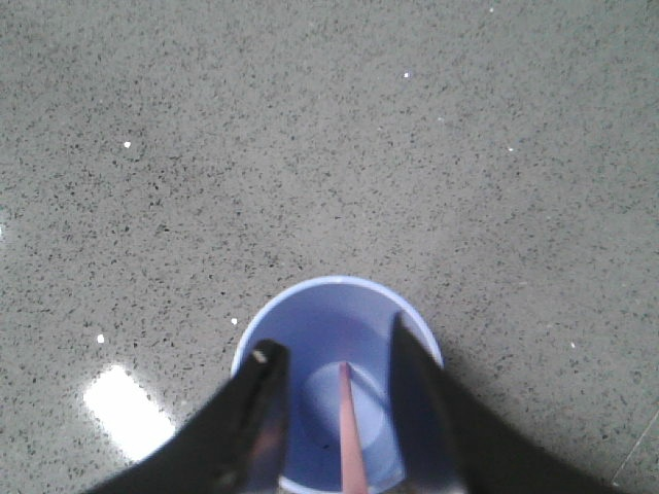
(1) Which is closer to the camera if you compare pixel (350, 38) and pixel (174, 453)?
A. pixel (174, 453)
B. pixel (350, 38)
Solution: A.
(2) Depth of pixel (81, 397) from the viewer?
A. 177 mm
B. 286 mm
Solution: B.
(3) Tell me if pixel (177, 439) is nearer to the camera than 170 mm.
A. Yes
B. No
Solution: A.
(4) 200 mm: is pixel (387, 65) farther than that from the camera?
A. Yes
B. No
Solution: A.
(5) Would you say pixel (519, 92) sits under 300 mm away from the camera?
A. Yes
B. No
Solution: B.
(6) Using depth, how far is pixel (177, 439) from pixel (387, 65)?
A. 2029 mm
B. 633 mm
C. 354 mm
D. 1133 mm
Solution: C.
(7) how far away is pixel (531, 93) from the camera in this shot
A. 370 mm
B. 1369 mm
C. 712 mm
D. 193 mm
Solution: A.
